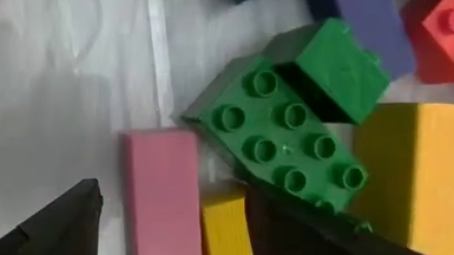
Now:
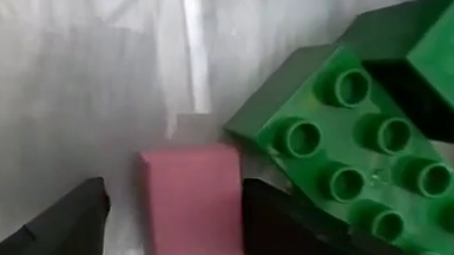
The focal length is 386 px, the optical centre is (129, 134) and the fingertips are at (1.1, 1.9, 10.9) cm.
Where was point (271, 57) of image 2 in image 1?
[215, 64]
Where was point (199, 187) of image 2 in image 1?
[165, 153]
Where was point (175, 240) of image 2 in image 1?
[149, 194]
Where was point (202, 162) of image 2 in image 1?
[168, 139]
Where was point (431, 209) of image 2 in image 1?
[324, 169]
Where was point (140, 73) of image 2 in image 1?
[120, 76]
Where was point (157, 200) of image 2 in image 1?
[136, 167]
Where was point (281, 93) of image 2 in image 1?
[219, 88]
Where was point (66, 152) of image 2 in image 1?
[68, 135]
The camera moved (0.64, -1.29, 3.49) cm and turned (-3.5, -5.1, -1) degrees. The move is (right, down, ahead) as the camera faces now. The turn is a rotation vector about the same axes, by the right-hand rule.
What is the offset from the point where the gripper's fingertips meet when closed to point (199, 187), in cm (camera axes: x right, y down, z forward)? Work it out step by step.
Same point in image 1: (165, 153)
Lens distortion: small
Corrected for the turn = (165, 153) rotated by (3.5, 5.1, 1) degrees = (200, 130)
Shift in y = 130 - 187 = -57 px
Pixels from centre = 130 - 134 = -4 px
Depth = (focal length * move down - pixels from centre * move ahead) / shift = (386 * (-1.29) - (-4) * 3.49) / (-57) = (-497.94 - (-13.96)) / (-57) = -483.98 / (-57) = 8.5 cm
Right of the camera = (x - centre x) * depth / focal length = (199 - 129) * 8.5 / 386 = 1.5 cm
Down from the camera = (y - centre y) * depth / focal length = (187 - 134) * 8.5 / 386 = 1.2 cm
Offset = (right, down, depth) - fingertips = (1.5, 1.2, 8.5) - (1.1, 1.9, 10.9) = (0.4, -0.7, -2.4) cm
Would the fingertips close on that exact spot? maybe
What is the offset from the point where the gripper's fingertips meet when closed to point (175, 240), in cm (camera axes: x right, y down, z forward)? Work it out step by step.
Same point in image 1: (149, 194)
Lens distortion: small
Corrected for the turn = (149, 194) rotated by (3.5, 5.1, 1) degrees = (183, 171)
Shift in y = 171 - 240 = -69 px
Pixels from centre = 171 - 134 = 37 px
Depth = (focal length * move down - pixels from centre * move ahead) / shift = (386 * (-1.29) - 37 * 3.49) / (-69) = (-497.94 - 129.13) / (-69) = -627.07 / (-69) = 9.1 cm
Right of the camera = (x - centre x) * depth / focal length = (175 - 129) * 9.1 / 386 = 1.1 cm
Down from the camera = (y - centre y) * depth / focal length = (240 - 134) * 9.1 / 386 = 2.5 cm
Offset = (right, down, depth) - fingertips = (1.1, 2.5, 9.1) - (1.1, 1.9, 10.9) = (0.0, 0.6, -1.8) cm
Would the fingertips close on that exact spot? yes
